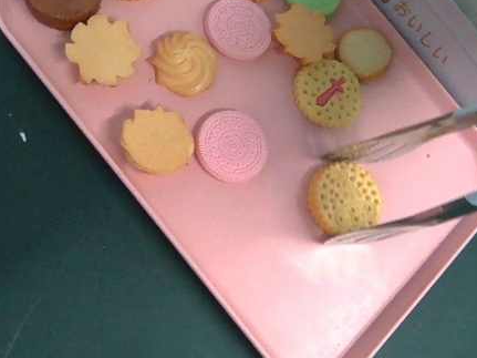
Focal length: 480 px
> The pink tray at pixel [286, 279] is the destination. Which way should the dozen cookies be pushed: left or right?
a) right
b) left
a
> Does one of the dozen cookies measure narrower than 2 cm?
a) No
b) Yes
a
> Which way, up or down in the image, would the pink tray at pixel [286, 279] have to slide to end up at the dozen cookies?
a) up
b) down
a
